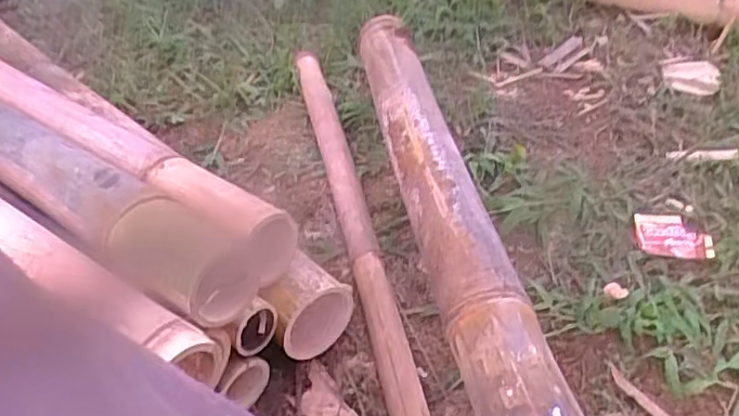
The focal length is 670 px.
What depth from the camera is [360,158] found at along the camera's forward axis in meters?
0.98

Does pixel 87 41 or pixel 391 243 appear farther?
pixel 87 41

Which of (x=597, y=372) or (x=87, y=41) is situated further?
(x=87, y=41)

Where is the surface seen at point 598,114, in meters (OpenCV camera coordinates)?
(0.371, -0.152, 1.091)

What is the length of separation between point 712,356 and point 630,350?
0.08 m

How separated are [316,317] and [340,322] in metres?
0.04

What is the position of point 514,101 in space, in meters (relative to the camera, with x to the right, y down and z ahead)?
(0.243, -0.179, 1.130)

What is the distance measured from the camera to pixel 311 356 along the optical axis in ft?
2.38

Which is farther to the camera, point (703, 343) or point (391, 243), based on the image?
point (391, 243)

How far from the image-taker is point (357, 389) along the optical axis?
702 mm

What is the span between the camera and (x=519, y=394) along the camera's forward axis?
1.657ft

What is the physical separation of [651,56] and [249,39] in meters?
0.75

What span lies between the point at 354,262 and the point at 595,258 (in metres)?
0.29

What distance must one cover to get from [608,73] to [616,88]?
0.191ft

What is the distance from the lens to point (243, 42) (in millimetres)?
1333

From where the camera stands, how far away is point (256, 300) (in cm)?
63.7

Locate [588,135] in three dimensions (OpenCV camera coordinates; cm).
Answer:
(34.2, -11.2, 105.0)

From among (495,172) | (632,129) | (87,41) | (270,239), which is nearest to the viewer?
(270,239)

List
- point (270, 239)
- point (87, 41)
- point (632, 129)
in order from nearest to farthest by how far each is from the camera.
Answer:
point (270, 239) → point (632, 129) → point (87, 41)

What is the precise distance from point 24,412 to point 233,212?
50.4 centimetres

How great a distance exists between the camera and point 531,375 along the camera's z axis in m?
0.52

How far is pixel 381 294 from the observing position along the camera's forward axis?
2.637 ft

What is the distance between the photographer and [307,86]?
1.21 metres
